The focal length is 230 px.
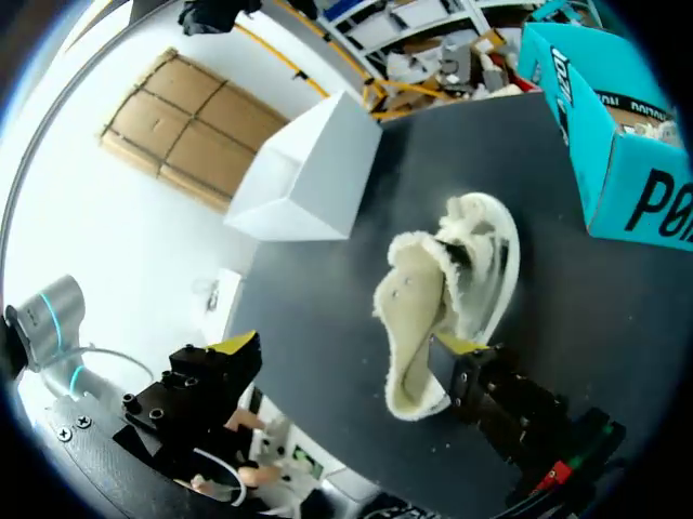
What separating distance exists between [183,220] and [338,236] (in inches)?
48.78

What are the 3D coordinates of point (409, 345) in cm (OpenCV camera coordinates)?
(6.3, 8.9, 21.2)

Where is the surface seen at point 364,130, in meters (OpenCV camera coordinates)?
(0.039, -0.272, 0.440)

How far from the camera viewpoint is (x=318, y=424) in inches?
11.69

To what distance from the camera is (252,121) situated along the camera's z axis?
125.4cm

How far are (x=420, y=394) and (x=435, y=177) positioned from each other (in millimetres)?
311

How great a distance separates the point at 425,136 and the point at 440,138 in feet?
0.125

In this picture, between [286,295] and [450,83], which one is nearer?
[286,295]

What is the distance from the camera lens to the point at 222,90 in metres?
1.072

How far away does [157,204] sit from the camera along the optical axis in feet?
3.334

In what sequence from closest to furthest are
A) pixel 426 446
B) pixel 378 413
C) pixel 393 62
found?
pixel 426 446
pixel 378 413
pixel 393 62

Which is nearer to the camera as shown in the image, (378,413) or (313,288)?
(378,413)

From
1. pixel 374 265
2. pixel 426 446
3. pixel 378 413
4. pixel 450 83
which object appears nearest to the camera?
pixel 426 446

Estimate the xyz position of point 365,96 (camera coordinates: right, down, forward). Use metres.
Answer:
(0.170, -1.422, 1.678)

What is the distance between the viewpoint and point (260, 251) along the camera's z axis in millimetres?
666

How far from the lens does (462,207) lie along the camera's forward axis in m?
0.208

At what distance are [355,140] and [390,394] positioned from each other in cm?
43.8

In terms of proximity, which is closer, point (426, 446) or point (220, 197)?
point (426, 446)

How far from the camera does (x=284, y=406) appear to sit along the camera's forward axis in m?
0.363

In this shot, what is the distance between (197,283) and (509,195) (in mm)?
1546

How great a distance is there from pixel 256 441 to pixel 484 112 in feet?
7.520

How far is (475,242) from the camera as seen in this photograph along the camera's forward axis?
17.9cm

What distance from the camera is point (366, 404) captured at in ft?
0.870
